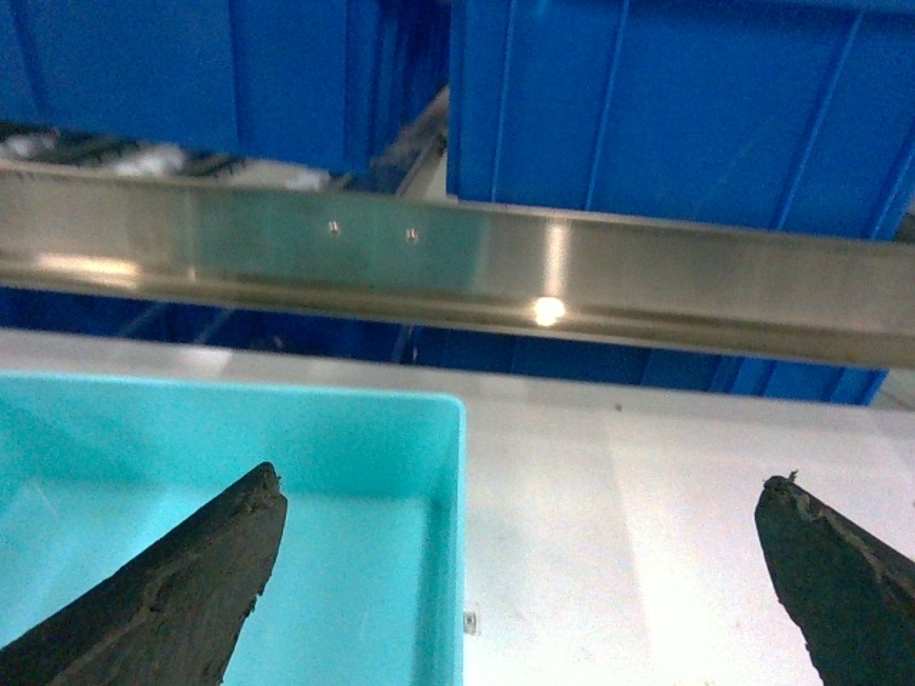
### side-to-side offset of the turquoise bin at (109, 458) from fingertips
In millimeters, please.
left by 254 millimeters

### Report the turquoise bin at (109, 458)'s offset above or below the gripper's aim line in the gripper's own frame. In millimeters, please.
down by 182 millimeters

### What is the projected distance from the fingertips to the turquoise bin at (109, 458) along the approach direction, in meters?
about 0.216 meters

